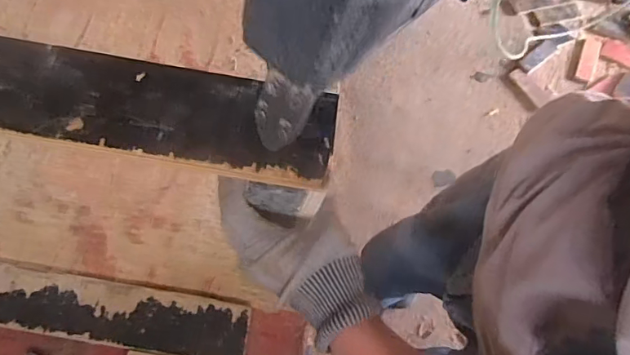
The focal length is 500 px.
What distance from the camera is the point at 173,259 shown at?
70.8 cm

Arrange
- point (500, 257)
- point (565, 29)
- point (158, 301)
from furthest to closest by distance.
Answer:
point (565, 29)
point (158, 301)
point (500, 257)

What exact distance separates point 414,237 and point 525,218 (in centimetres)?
32.3

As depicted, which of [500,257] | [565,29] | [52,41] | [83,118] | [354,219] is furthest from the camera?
[565,29]

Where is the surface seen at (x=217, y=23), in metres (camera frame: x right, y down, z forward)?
(-0.175, -0.271, 0.877)

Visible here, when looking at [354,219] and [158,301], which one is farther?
[354,219]

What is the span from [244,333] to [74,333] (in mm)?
232

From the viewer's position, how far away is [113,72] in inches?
14.71

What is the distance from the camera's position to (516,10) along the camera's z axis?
6.011ft

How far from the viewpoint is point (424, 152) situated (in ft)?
5.08

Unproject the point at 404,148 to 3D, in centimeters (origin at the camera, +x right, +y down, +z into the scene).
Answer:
(26.4, -8.7, 155.8)

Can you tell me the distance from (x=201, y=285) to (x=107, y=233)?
16.2 cm

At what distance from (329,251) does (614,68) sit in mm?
1697

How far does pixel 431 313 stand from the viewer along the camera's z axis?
134.5cm

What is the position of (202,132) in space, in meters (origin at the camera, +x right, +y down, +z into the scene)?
(-0.085, -0.034, 0.369)

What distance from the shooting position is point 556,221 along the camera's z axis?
1.305 feet

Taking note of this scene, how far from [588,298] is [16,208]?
72.0cm

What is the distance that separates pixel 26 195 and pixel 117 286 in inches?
8.09

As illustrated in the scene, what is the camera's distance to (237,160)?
367mm

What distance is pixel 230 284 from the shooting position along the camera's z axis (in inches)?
27.98

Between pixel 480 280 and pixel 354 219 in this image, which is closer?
pixel 480 280

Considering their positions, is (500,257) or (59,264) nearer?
(500,257)

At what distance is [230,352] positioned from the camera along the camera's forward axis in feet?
2.15
